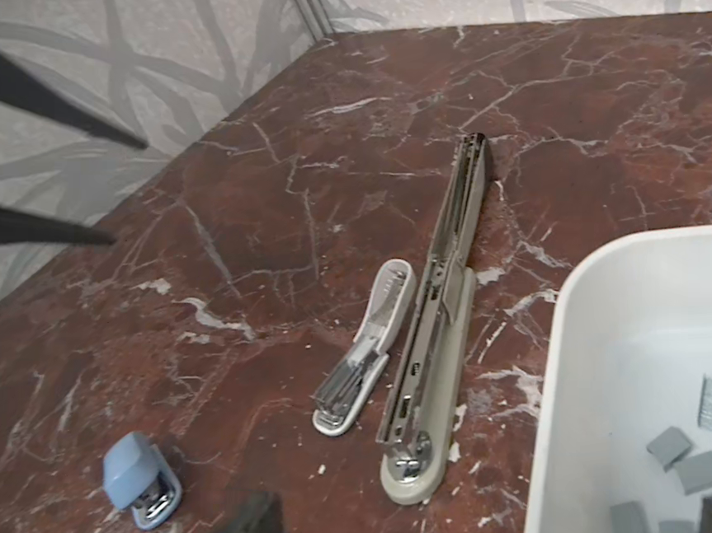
(1) Depth to the spot at (284,87), please. [mm] Return JSON.
Solution: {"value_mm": 825}
(2) I want to know how far the spot at (517,356) is from the camera. [mm] Return JSON.
Solution: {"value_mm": 342}
(3) What's the distance to the spot at (134,301) from the camera position, in mm? Return JSON.
Solution: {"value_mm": 597}
(4) Is it the spot at (228,476) or the spot at (604,388) that's closer to the camera? Return JSON.
Solution: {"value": "spot at (604,388)"}
(5) Which has the larger depth value, the spot at (457,49) or the spot at (583,392)? Return JSON.
Solution: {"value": "spot at (457,49)"}
